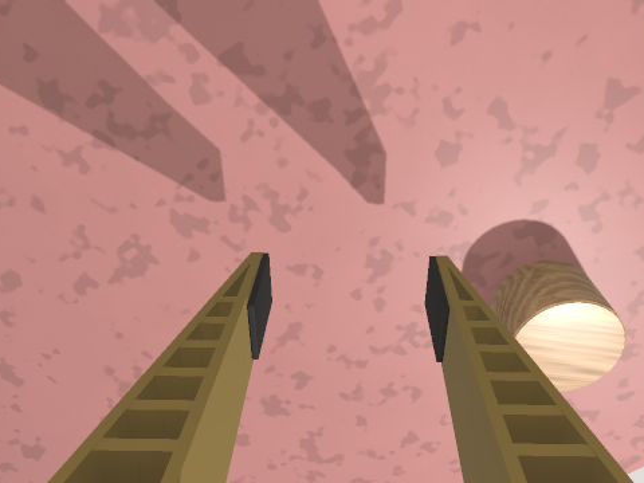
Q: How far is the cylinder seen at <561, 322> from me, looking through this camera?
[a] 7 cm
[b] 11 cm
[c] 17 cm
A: [c] 17 cm
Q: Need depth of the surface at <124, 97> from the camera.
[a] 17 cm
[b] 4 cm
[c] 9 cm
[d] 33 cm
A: [a] 17 cm
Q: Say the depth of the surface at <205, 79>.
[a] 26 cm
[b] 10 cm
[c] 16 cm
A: [c] 16 cm
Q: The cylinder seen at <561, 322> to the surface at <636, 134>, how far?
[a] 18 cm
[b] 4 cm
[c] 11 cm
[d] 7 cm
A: [d] 7 cm
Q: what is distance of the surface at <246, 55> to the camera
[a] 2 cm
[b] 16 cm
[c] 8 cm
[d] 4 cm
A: [b] 16 cm
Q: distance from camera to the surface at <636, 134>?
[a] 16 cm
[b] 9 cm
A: [a] 16 cm
